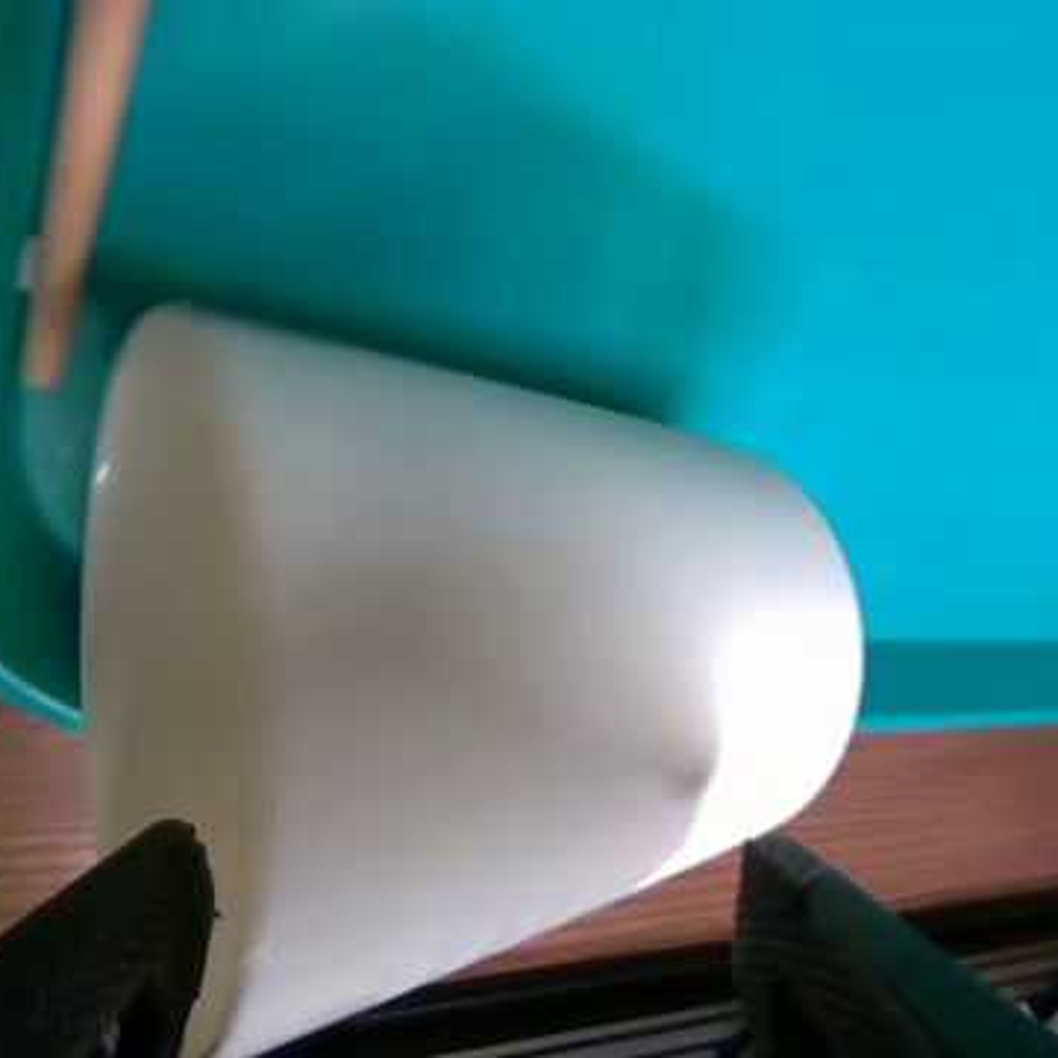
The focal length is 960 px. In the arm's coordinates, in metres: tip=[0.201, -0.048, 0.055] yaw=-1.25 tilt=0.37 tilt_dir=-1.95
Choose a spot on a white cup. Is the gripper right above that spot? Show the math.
White cup: pixel (477, 645)
Spot straight below the gripper: (344, 481)
Error right in the picture ≈ 0.003 m
Error up in the picture ≈ 0.022 m, after correcting for the viewing angle (in raw pixels, the point is below the landing spot)
Picture right, in the arm's axes = (cos(yaw), sin(yaw)) = (cos(-1.25), sin(-1.25)) = (0.315, -0.949)
Picture up, in the arm's axes = (-sin(yaw), cos(yaw)) = (0.949, 0.315)
Move = error right * picture right + error up * picture up = 0.003 * (0.315, -0.949) + 0.022 * (0.949, 0.315) = (0.022, 0.004) m
Target = tip + move = (0.201, -0.048) + (0.022, 0.004) = (0.223, -0.044) m
Distance to move = sqrt(0.022^2 + 0.004^2) = 0.022 m
Lined up (within 0.02 m)? 0.022 >= 0.02, so no
